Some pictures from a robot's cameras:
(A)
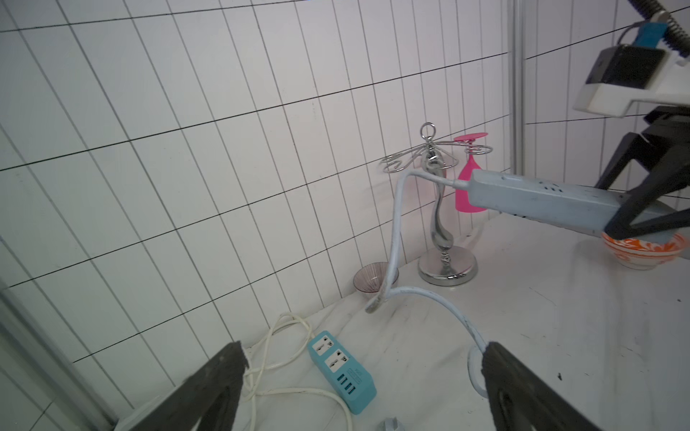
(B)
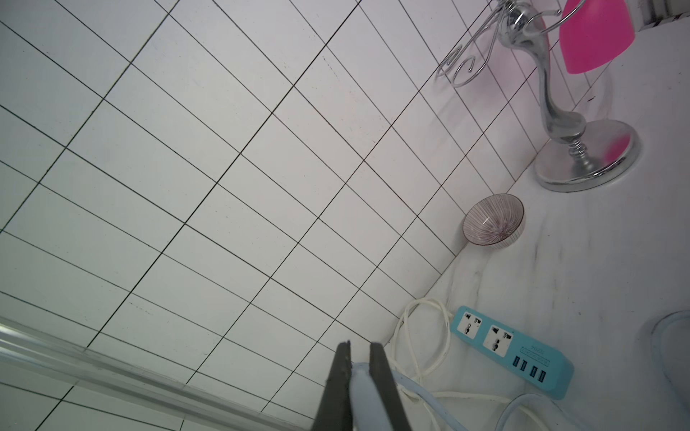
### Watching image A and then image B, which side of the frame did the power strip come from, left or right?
left

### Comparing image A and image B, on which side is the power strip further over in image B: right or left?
right

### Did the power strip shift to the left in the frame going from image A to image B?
no

